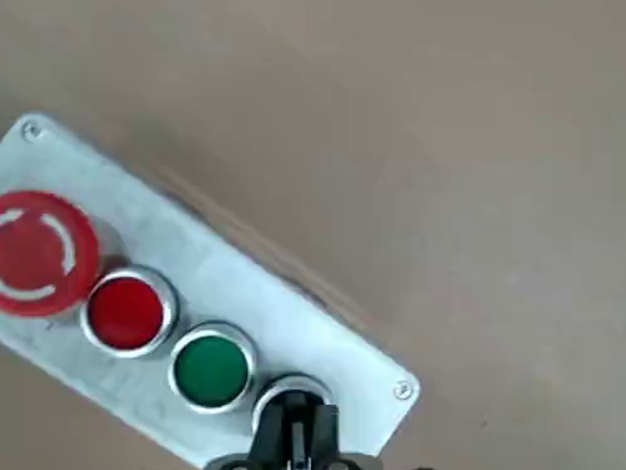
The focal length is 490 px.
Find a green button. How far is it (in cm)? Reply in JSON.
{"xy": [212, 372], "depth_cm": 15.9}
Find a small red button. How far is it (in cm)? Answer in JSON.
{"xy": [126, 311], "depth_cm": 15.5}
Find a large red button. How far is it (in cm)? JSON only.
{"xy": [31, 246], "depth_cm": 14.4}
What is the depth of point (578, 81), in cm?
23.9
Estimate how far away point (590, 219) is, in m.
0.245
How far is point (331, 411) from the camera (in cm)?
14.1
